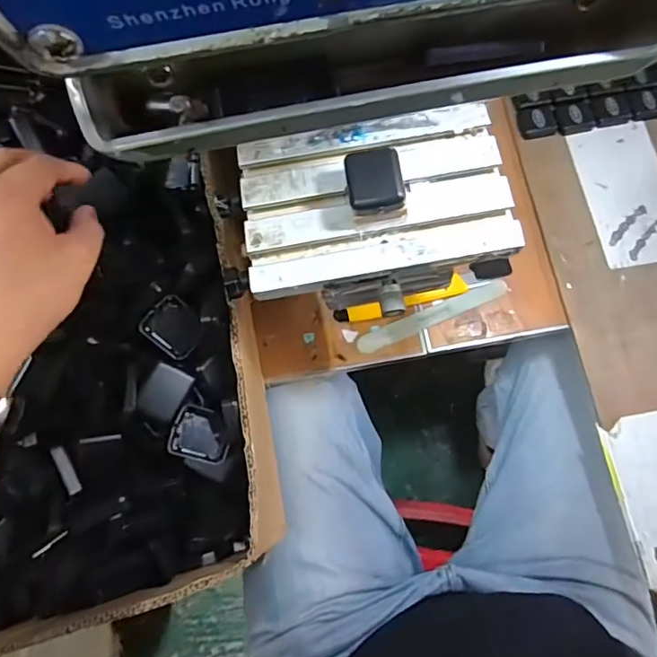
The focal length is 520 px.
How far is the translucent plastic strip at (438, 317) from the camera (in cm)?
56.8
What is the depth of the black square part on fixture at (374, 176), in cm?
35.1
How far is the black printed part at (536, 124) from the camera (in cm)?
64.1
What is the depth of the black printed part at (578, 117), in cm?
64.1
